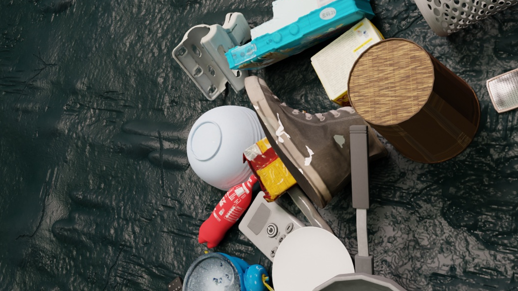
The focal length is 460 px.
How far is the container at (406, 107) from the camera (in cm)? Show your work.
Endpoints: (361, 53), (469, 144)
Actual size ~ 17.5 cm
Size in pixels = sqrt((469 - 361)**2 + (144 - 53)**2) = 141 px
Distance from the camera = focal length * actual size / size in pixels = 460 * 17.5 / 141 = 57.1 cm
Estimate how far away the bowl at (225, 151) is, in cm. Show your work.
Endpoints: (226, 105), (226, 191)
Actual size ~ 14.3 cm
Size in pixels = 191 - 105 = 86 px
Distance from the camera = focal length * actual size / size in pixels = 460 * 14.3 / 86 = 76.5 cm
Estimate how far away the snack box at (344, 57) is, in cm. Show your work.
Endpoints: (321, 82), (383, 36)
Actual size ~ 11.5 cm
Size in pixels = sqrt((383 - 321)**2 + (82 - 36)**2) = 77 px
Distance from the camera = focal length * actual size / size in pixels = 460 * 11.5 / 77 = 68.7 cm
